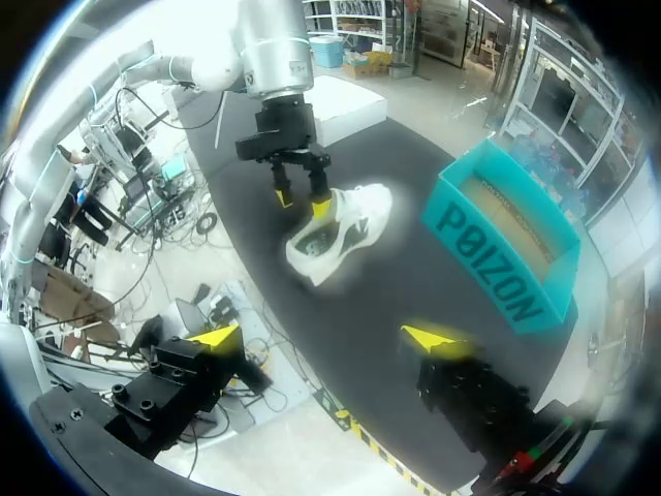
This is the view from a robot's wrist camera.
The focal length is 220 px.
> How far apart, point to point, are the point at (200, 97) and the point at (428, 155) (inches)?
Approximately 63.4 inches.
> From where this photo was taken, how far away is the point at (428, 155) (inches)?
Approximately 23.4 inches.
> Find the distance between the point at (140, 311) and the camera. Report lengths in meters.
Approximately 1.285 meters.
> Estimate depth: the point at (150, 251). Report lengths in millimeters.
Approximately 1515 millimeters.
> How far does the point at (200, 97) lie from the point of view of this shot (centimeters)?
Approximately 114.6 centimeters.
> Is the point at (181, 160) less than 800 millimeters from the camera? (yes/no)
No.
